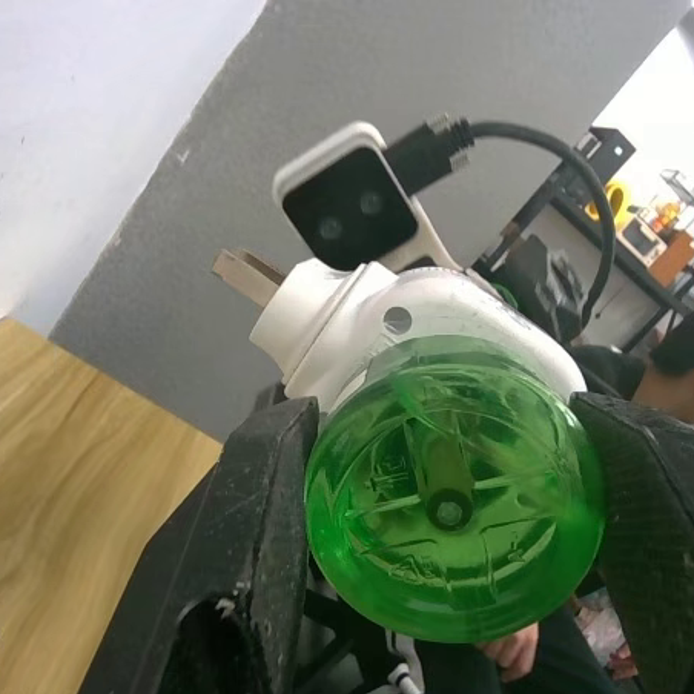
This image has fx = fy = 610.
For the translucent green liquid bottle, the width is 0.044 m.
